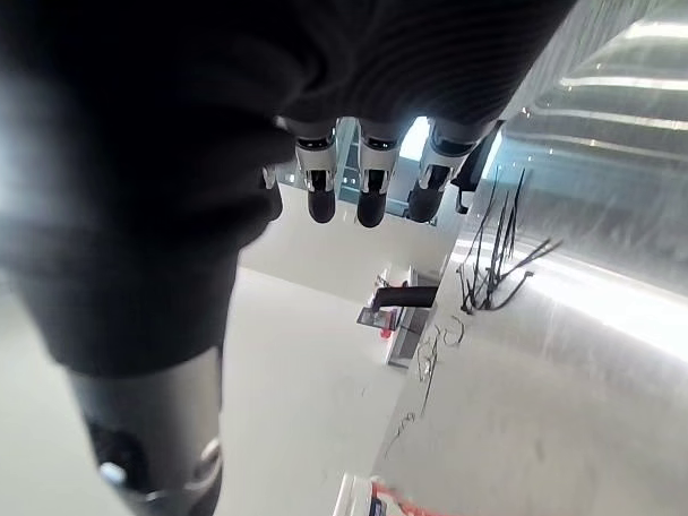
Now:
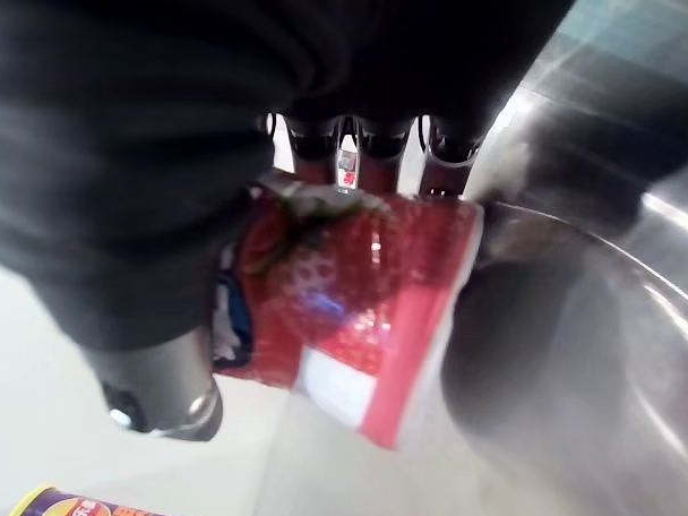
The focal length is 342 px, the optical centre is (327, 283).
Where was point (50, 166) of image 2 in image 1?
on the gripper
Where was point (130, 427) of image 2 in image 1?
on the gripper
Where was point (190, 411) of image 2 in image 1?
on the gripper
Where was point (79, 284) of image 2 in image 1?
on the gripper
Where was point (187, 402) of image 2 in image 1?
on the gripper
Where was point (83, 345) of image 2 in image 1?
on the gripper
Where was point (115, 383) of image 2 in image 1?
on the gripper
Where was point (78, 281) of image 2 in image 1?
on the gripper
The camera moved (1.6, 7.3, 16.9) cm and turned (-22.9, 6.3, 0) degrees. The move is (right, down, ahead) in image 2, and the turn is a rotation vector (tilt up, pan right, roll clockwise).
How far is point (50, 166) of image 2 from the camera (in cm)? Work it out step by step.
In image 1: it moves with the camera, so can't triangulate
Depth by eye ≈ 4.7 cm
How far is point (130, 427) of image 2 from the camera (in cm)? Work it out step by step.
In image 1: it moves with the camera, so can't triangulate
Depth by eye ≈ 8.4 cm
